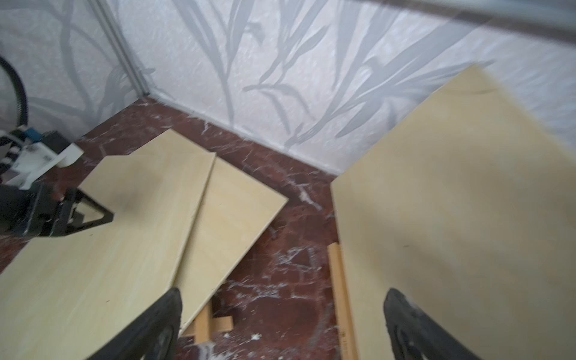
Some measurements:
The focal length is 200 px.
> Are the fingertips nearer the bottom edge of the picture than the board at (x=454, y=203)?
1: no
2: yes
2
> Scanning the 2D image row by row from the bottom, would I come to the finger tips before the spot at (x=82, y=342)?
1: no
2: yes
1
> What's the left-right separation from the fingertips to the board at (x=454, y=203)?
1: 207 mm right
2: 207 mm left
1
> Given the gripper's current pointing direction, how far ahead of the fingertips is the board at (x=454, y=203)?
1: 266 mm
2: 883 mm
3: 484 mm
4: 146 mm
4
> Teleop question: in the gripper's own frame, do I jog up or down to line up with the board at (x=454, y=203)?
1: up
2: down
2
